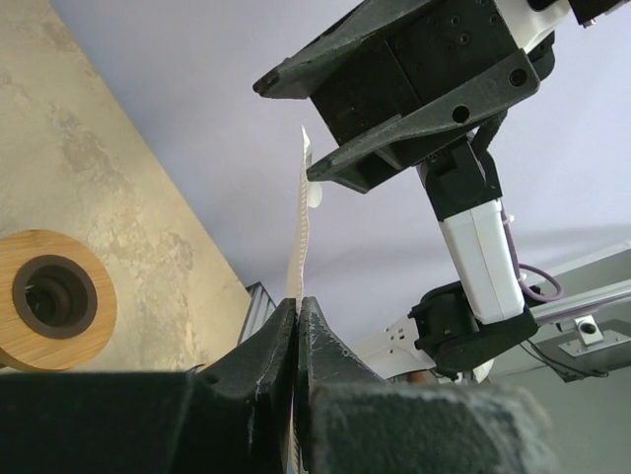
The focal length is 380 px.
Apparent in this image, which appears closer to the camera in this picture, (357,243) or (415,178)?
(415,178)

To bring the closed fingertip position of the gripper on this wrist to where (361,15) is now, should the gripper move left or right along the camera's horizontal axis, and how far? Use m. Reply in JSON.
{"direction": "right", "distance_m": 0.026}

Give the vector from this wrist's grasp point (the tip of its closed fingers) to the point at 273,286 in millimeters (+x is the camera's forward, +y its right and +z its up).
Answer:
(736, -100, -82)

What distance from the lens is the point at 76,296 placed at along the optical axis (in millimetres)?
284

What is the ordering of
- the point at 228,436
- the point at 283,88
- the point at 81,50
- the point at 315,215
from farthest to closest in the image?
the point at 315,215 → the point at 81,50 → the point at 283,88 → the point at 228,436

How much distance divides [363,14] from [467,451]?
176 mm

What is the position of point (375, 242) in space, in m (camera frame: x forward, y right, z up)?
(0.804, 0.114, -0.004)

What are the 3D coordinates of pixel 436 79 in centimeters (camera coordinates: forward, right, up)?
(19.7, 6.0, 8.3)

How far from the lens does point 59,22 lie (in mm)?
573

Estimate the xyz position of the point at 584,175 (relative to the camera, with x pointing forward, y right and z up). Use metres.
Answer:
(0.743, 0.517, 0.127)

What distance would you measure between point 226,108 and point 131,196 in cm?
22.3

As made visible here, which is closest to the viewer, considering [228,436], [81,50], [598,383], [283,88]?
[228,436]

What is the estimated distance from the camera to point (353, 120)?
0.700 ft

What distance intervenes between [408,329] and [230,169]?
0.44 meters

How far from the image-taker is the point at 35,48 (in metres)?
0.51

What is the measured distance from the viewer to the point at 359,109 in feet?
0.69

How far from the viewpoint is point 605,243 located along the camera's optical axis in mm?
833

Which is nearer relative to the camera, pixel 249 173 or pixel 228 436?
pixel 228 436

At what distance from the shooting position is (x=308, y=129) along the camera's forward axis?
0.69 meters

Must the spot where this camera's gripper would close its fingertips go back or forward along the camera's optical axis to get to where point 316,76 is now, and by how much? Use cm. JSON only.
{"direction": "forward", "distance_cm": 2.7}

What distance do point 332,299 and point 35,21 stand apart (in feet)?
2.33

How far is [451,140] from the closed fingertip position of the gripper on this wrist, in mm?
118

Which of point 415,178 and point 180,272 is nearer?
point 180,272

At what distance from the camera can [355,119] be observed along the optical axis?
213mm

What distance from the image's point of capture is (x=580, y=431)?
7.898ft

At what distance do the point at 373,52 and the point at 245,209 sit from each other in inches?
23.89
